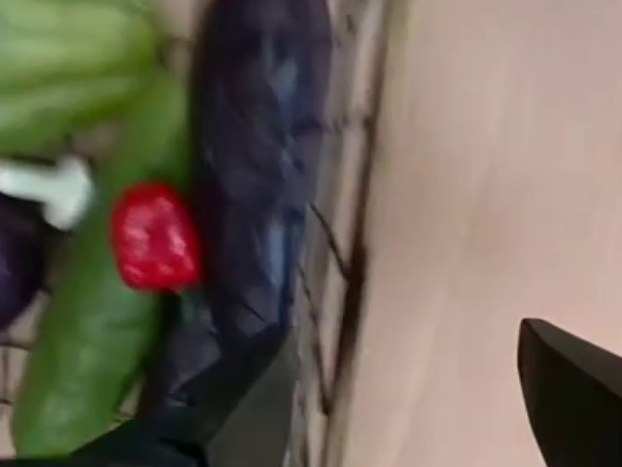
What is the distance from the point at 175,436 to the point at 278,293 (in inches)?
4.18

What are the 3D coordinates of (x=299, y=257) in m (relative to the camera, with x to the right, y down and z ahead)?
(-0.003, 0.008, 0.170)

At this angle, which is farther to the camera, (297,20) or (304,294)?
(304,294)

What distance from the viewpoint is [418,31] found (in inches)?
8.43

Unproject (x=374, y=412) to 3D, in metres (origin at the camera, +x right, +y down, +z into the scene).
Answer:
(0.029, 0.081, 0.235)

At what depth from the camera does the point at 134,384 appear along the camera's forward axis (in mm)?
207

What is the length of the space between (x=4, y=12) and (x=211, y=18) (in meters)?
0.069

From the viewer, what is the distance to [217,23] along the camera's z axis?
0.167m

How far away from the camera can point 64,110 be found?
0.190m

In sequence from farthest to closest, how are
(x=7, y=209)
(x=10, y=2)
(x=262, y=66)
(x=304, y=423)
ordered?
(x=304, y=423)
(x=7, y=209)
(x=10, y=2)
(x=262, y=66)

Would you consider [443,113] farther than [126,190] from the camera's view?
Yes

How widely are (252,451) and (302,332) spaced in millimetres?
163

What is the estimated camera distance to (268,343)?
9.2 cm

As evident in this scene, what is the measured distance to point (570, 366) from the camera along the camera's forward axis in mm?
77

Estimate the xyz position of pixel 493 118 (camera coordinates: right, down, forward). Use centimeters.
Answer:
(7.5, -4.7, 21.3)

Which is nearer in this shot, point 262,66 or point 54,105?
point 262,66

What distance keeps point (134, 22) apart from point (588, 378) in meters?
0.185

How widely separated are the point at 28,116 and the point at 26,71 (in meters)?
0.015

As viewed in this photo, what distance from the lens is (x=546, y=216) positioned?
214mm

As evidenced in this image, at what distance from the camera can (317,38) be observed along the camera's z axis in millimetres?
162

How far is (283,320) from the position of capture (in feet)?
0.562

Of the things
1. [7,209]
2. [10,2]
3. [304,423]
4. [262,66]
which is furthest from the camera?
[304,423]

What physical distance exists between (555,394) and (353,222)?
0.149 meters
